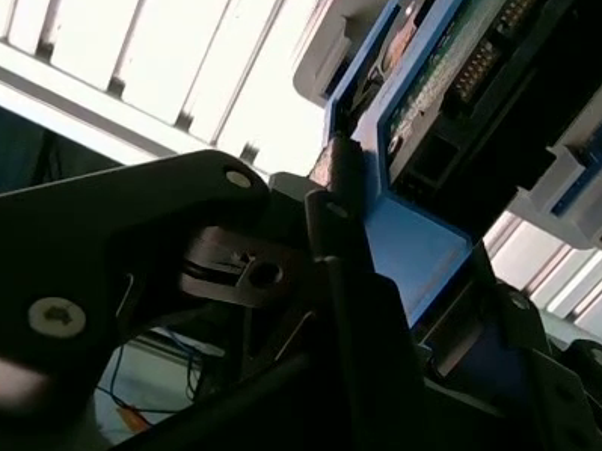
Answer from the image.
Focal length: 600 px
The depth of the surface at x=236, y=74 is 32.7 cm.
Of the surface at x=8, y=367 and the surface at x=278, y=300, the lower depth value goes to the surface at x=8, y=367.
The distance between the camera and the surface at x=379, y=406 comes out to 7.4 cm.
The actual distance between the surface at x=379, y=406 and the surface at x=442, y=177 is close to 6.3 cm.
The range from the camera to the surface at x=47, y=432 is 7.1 cm.
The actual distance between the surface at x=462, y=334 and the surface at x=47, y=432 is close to 8.6 cm.
